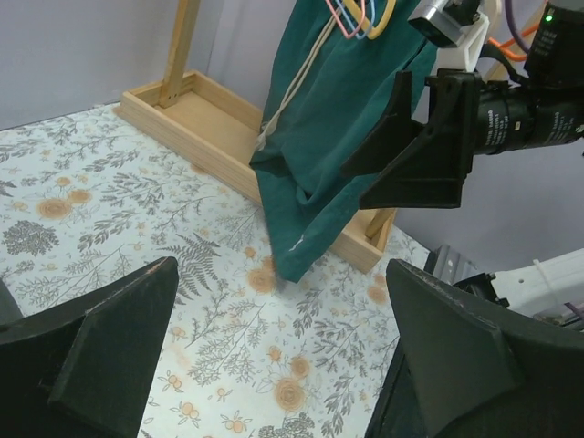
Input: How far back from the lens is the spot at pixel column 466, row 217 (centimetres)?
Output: about 79.0 cm
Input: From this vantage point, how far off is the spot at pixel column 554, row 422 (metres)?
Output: about 0.062 m
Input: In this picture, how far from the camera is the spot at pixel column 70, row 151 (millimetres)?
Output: about 587 mm
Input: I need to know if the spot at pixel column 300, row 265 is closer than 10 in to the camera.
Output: no
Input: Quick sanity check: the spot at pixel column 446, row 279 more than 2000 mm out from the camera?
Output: no
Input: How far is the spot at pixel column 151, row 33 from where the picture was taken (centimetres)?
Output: about 71.0 cm
